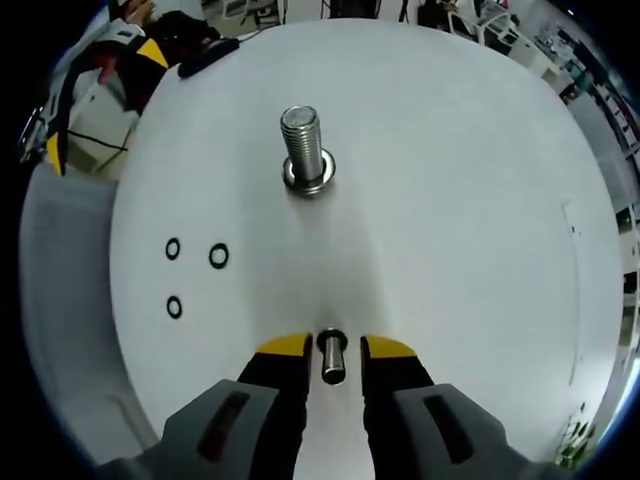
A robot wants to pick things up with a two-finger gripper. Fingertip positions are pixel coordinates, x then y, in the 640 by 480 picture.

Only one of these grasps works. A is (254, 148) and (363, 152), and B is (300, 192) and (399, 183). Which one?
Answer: A

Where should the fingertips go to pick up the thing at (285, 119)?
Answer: [[260, 161], [353, 153]]

